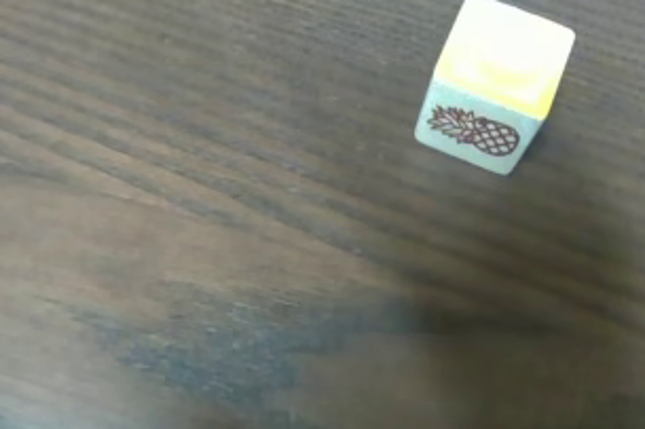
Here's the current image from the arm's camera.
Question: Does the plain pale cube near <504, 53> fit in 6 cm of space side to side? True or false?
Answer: True.

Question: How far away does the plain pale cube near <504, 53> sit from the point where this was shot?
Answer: About 17.1 cm.

